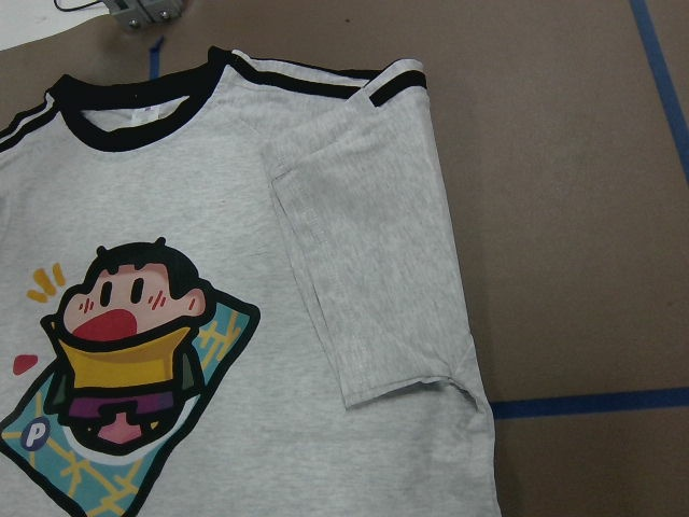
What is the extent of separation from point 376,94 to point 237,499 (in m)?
0.285

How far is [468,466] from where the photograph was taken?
28.6cm

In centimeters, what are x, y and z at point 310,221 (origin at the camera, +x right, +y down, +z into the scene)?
(-2.6, -2.6, 36.2)

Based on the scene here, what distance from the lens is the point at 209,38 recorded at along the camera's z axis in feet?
1.493

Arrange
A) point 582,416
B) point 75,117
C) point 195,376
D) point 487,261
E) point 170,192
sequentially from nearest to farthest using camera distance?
point 582,416
point 487,261
point 195,376
point 170,192
point 75,117

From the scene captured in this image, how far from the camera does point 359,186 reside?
35.1cm

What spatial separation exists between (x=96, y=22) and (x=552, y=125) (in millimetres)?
450

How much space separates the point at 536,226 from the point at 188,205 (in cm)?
26.1

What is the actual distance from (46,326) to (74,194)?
116 millimetres

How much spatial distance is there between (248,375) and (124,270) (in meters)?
0.139

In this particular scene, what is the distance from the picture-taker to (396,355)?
31.3 cm

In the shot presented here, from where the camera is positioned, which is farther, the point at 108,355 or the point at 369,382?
the point at 108,355

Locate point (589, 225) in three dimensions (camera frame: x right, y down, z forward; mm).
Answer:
(155, -20, 317)

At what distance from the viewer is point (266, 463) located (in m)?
0.316

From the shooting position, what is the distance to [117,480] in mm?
337

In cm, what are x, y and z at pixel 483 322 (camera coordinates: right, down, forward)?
(8.7, 4.1, 31.3)

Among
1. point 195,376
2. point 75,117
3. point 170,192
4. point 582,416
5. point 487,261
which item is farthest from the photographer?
point 75,117

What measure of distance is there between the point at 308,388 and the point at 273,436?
1.47 inches

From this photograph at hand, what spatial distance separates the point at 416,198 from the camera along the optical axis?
1.099ft

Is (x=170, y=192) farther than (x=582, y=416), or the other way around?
(x=170, y=192)

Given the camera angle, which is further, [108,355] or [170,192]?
[170,192]

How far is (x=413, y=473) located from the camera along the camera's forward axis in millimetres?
293

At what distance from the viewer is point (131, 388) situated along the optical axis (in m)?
0.358
